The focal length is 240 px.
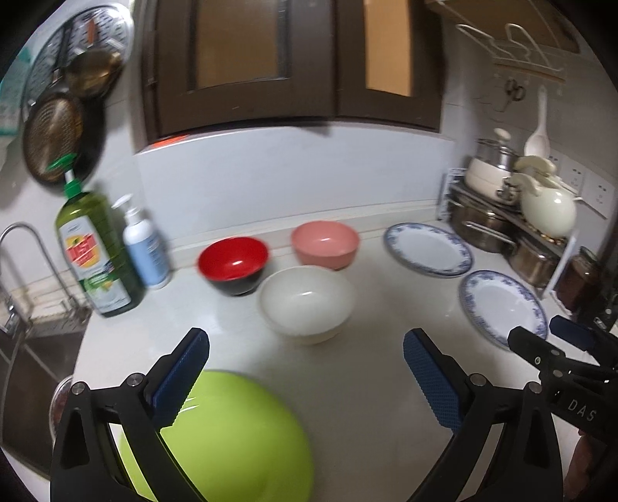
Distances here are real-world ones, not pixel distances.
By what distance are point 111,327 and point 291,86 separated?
0.504m

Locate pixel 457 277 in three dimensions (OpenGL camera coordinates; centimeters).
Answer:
(29.7, -3.1, -40.0)

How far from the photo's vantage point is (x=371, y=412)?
21.6 centimetres

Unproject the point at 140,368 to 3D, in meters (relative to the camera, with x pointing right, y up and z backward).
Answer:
(-0.229, -0.147, -0.245)

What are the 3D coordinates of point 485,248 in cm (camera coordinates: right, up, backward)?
(45.1, 3.6, -47.2)

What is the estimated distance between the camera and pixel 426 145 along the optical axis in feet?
1.558

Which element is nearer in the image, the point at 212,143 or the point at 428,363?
the point at 428,363

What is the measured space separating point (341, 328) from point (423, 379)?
7.80 inches

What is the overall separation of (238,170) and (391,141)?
1.072 ft

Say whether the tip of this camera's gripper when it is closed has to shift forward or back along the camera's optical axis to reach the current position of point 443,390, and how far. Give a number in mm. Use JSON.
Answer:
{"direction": "back", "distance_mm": 66}

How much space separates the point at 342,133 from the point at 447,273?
1.097 ft

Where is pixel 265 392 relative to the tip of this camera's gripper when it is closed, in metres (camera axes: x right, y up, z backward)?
(-0.043, -0.103, -0.092)

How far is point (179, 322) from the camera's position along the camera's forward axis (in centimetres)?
32.1

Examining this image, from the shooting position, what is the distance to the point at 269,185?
419 mm

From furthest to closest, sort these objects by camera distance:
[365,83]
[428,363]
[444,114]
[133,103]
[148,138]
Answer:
[444,114]
[365,83]
[148,138]
[133,103]
[428,363]

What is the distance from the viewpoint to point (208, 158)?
1.154 feet

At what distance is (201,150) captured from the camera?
0.340 metres

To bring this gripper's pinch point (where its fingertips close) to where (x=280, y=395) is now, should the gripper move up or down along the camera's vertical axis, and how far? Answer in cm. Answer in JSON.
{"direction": "down", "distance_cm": 11.6}

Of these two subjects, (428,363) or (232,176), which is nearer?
(428,363)

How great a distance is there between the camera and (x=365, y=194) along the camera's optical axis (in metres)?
0.502

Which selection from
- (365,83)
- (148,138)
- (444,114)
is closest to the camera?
(148,138)

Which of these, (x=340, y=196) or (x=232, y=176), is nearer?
(x=232, y=176)

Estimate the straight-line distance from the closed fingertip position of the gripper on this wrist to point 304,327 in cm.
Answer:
19.8

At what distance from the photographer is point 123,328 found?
0.979 ft

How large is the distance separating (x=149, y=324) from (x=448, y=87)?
0.880m

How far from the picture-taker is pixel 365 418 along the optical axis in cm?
21.1

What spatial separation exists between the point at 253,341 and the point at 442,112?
730mm
